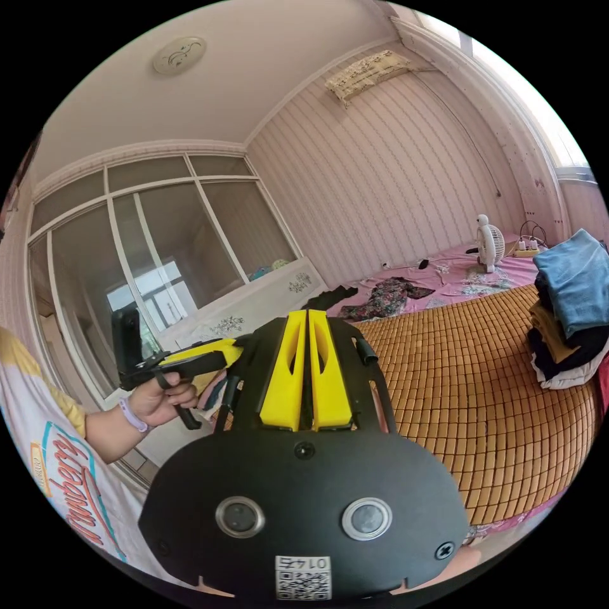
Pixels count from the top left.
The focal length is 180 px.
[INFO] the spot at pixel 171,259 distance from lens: 113 cm
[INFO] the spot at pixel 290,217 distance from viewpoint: 189 cm
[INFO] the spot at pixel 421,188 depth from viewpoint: 114 cm
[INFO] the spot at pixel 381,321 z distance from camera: 82 cm
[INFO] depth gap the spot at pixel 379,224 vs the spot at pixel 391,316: 68 cm
